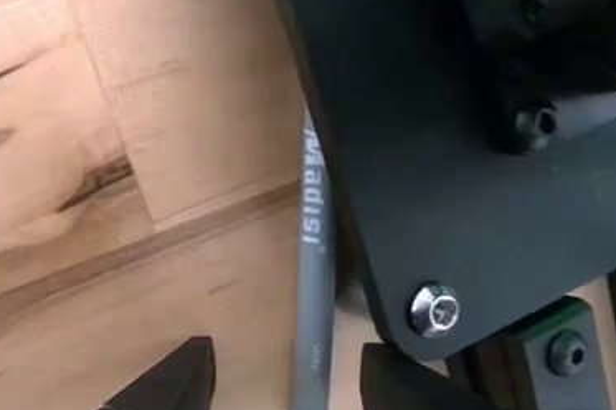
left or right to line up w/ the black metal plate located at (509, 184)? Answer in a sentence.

Compared with the jaws, the black metal plate located at (509, 184) is off to the right.

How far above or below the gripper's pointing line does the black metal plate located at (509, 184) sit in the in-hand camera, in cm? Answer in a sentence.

The tool-frame vertical offset from the gripper line to the black metal plate located at (509, 184) comes out to 4 centimetres up.

